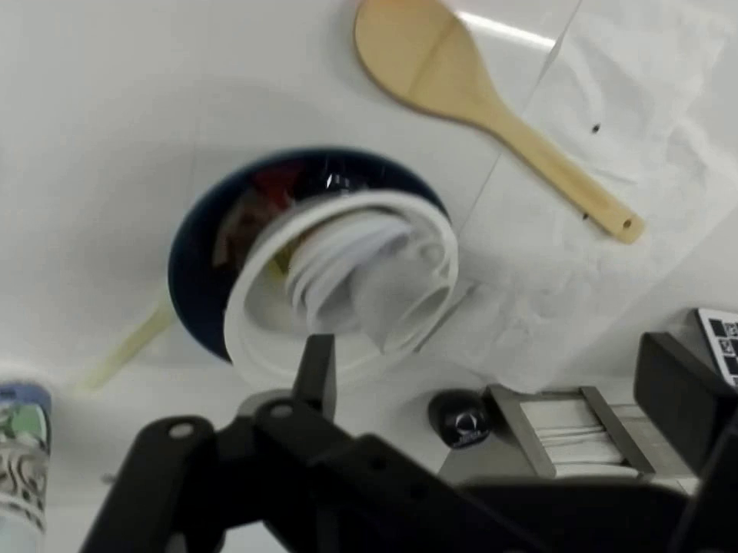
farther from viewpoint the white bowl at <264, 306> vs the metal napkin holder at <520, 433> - The metal napkin holder.
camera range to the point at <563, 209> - 44cm.
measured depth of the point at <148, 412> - 47cm.
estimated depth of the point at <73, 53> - 30cm.
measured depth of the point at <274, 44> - 32cm.
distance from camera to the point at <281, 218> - 34cm.
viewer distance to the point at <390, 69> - 34cm.
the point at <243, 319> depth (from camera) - 32cm.
